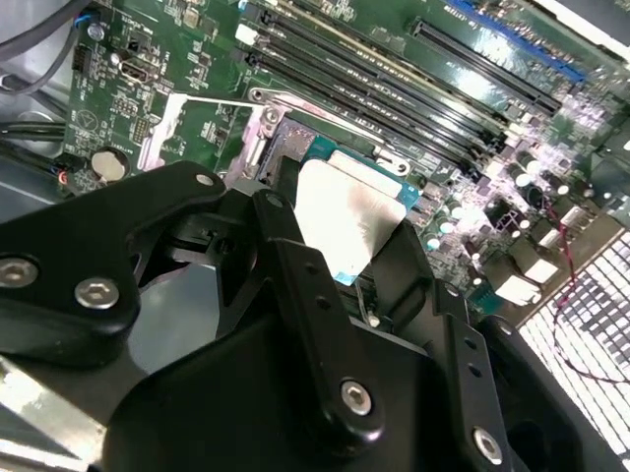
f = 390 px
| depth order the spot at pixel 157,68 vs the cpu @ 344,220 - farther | spot at pixel 157,68 |
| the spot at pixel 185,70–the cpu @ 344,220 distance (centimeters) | 13.2 |
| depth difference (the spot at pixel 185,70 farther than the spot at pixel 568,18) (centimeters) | 8.0 |
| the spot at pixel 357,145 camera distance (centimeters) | 22.8 |
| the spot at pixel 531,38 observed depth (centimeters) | 19.1 |
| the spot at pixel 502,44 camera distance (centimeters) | 19.7 |
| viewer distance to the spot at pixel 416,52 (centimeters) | 20.1 |
